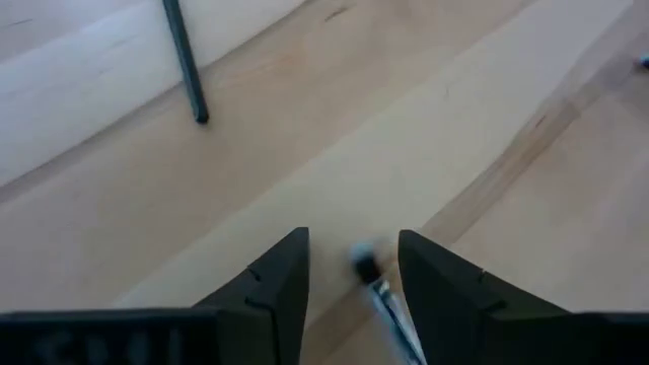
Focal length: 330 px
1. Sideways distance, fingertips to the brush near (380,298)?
0.008 m to the right.
